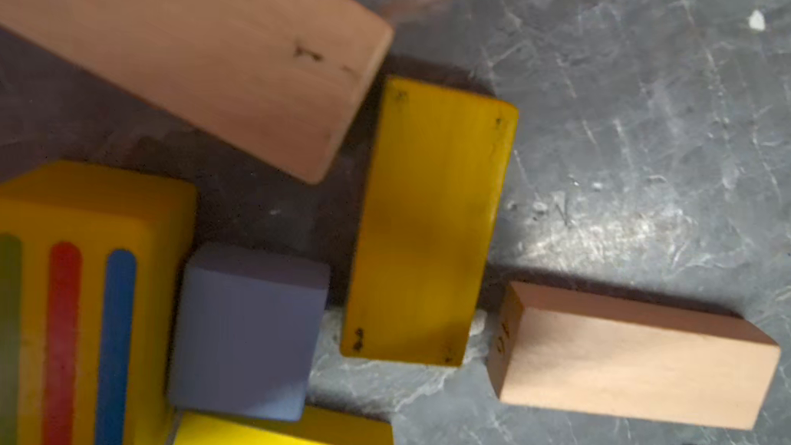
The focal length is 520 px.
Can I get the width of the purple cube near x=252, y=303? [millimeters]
28mm.
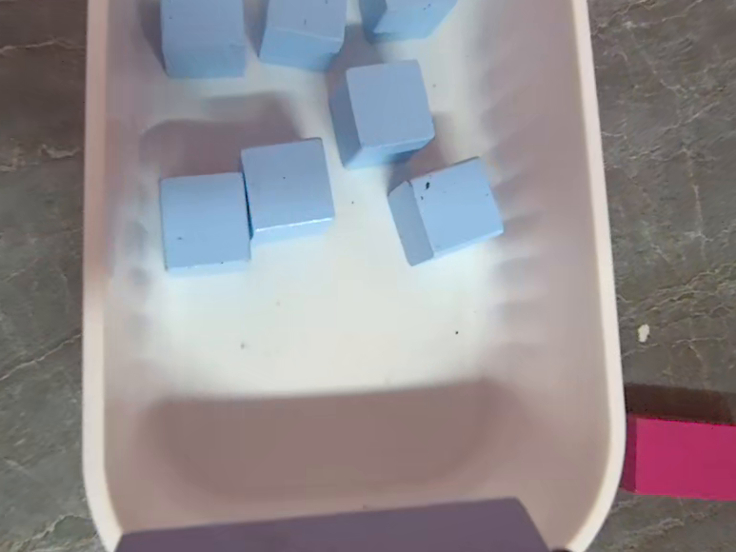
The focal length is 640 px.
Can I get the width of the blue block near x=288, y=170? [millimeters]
30mm.
